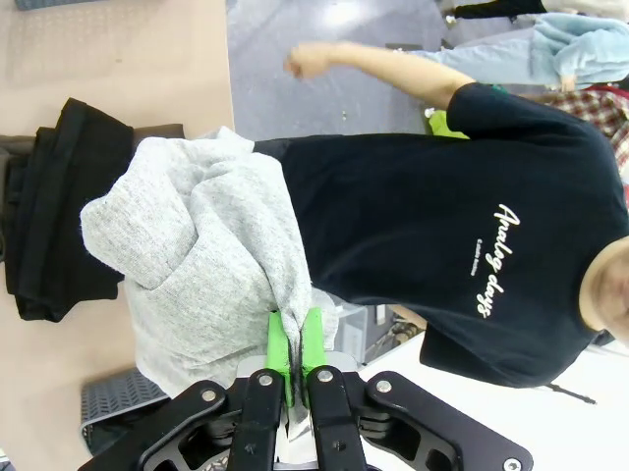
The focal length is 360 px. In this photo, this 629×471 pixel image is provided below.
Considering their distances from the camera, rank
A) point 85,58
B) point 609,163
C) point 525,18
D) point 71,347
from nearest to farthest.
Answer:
point 609,163 → point 85,58 → point 71,347 → point 525,18

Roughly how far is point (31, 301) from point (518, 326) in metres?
0.602

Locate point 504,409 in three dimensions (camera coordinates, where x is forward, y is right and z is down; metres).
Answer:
(1.896, 1.224, 1.077)

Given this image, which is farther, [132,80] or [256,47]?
[256,47]

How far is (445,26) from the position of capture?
7.383ft

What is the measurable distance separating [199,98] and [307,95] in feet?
4.079

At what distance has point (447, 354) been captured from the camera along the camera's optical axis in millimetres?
488

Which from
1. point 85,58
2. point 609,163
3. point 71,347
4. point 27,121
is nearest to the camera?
point 609,163

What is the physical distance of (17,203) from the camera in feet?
1.053

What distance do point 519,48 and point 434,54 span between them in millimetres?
548

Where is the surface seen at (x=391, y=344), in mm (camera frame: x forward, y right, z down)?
(2334, 526, 699)

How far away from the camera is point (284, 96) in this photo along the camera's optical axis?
5.265 feet

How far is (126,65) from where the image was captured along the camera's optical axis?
45.6cm

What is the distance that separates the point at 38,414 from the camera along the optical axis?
0.433 m

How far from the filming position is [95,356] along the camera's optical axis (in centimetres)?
49.6

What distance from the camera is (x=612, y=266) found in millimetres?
300

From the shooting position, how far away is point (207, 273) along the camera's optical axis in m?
0.144

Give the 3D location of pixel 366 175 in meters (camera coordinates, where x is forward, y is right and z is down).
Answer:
(0.529, 0.078, -0.102)

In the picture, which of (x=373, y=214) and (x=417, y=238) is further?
(x=373, y=214)

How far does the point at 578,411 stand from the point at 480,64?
2172 mm

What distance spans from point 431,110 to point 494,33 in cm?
155.8

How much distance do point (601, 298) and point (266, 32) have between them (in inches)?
65.95
